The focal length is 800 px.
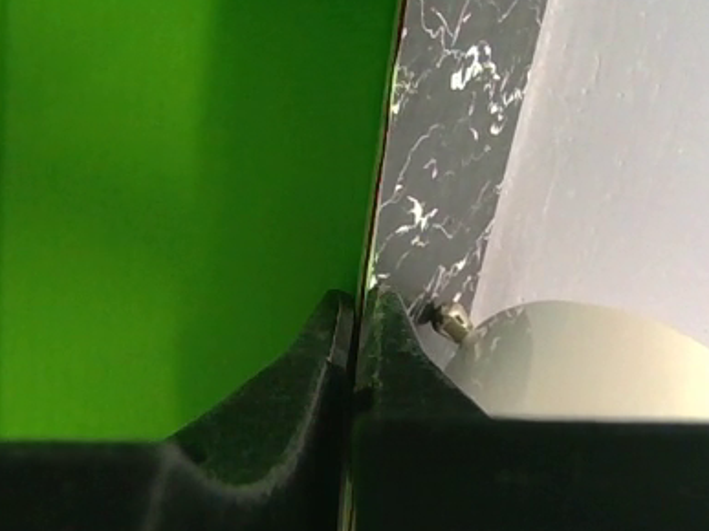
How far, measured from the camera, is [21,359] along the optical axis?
0.17m

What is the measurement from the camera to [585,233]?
2.141ft

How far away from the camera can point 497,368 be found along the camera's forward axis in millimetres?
473

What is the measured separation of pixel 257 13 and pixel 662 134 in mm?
535

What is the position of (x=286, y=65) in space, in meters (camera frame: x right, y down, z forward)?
(-0.012, -0.036, 0.143)

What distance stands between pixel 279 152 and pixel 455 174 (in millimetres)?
365

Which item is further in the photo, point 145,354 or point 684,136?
point 684,136

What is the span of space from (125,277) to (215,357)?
0.02 metres

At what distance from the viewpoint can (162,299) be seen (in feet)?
0.52

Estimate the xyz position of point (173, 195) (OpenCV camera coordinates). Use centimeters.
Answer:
(-3.4, -1.4, 15.3)

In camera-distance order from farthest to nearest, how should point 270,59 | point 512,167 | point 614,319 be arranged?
point 512,167, point 614,319, point 270,59

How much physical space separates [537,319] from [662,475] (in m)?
0.51

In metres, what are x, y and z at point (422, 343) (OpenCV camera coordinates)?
(0.048, 0.053, 0.554)

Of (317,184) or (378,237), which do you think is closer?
(317,184)

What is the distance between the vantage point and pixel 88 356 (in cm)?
16.6

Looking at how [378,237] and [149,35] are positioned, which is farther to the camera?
[378,237]

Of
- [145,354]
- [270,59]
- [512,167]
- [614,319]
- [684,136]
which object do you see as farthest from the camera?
[512,167]

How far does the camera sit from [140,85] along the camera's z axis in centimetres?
14.9

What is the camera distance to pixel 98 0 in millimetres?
146

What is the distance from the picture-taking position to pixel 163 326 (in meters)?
0.16

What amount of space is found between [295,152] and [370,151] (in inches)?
0.56

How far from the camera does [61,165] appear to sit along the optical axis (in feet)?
0.51

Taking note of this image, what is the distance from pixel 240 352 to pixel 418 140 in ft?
0.90
